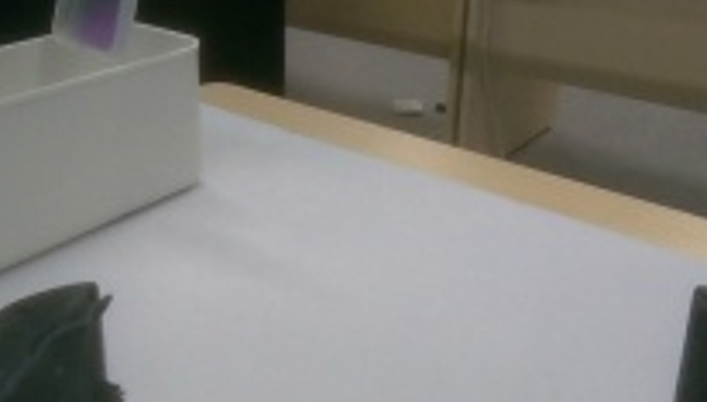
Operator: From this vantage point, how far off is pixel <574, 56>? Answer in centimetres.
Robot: About 174.1 centimetres
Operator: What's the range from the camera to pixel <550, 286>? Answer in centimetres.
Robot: About 39.7 centimetres
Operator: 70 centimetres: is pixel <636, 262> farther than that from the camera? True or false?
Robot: False
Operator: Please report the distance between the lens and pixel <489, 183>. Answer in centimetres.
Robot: About 55.2 centimetres
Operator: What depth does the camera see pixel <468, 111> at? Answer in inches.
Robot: About 76.7 inches
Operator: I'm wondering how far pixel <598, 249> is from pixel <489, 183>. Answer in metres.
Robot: About 0.134 metres
